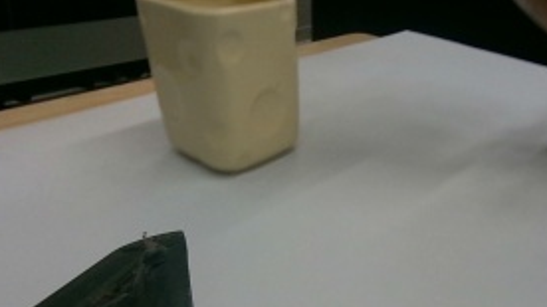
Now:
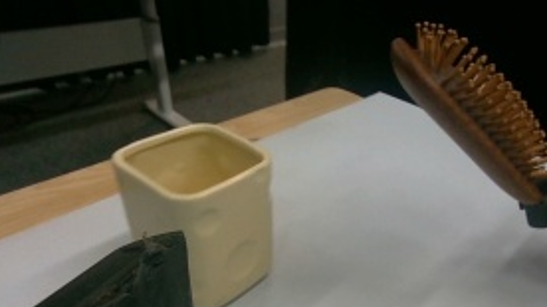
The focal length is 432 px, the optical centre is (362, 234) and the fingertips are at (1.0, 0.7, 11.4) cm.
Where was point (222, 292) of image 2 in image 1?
[247, 147]
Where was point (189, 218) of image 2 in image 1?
[211, 38]
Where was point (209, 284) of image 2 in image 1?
[232, 132]
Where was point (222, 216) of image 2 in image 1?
[245, 45]
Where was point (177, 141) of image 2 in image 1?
out of view
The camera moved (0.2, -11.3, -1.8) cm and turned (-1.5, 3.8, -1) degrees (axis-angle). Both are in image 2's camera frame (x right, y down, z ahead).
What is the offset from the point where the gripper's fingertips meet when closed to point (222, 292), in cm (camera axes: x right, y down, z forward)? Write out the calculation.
In image 1: (247, 147)
Lens distortion: small
With the camera's turn undone = (247, 147) rotated by (1.5, -3.8, 1) degrees = (217, 131)
Parallax in y = 131 − 292 = -161 px
Pixels from centre = 131 − 234 = -103 px
Depth = (focal length × move down − pixels from centre × move ahead) / parallax = (432 × (-11.3) − (-103) × (-1.8)) / (-161) = (-4881.6 − 185.4) / (-161) = -5067 / (-161) = 31.5 cm
Right of the camera = (x − centre x) × depth / focal length = (222 − 362) × 31.5 / 432 = -10.2 cm
Down from the camera = (y − centre y) × depth / focal length = (292 − 234) × 31.5 / 432 = 4.2 cm
Offset = (right, down, depth) − fingertips = (-10.2, 4.2, 31.5) − (1.0, 0.7, 11.4) = (-11.2, 3.5, 20.1) cm
If I closed now, would that point be between the fingertips? no
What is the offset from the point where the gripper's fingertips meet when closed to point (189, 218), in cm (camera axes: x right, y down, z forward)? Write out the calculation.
In image 1: (211, 38)
Lens distortion: small
With the camera's turn undone = (211, 38) rotated by (1.5, -3.8, 1) degrees = (180, 16)
Parallax in y = 16 − 218 = -202 px
Pixels from centre = 16 − 234 = -218 px
Depth = (focal length × move down − pixels from centre × move ahead) / parallax = (432 × (-11.3) − (-218) × (-1.8)) / (-202) = (-4881.6 − 392.4) / (-202) = -5274 / (-202) = 26.1 cm
Right of the camera = (x − centre x) × depth / focal length = (189 − 362) × 26.1 / 432 = -10.5 cm
Down from the camera = (y − centre y) × depth / focal length = (218 − 234) × 26.1 / 432 = -1.0 cm
Offset = (right, down, depth) − fingertips = (-10.5, -1.0, 26.1) − (1.0, 0.7, 11.4) = (-11.5, -1.7, 14.7) cm
If I closed now, would that point be between the fingertips? no
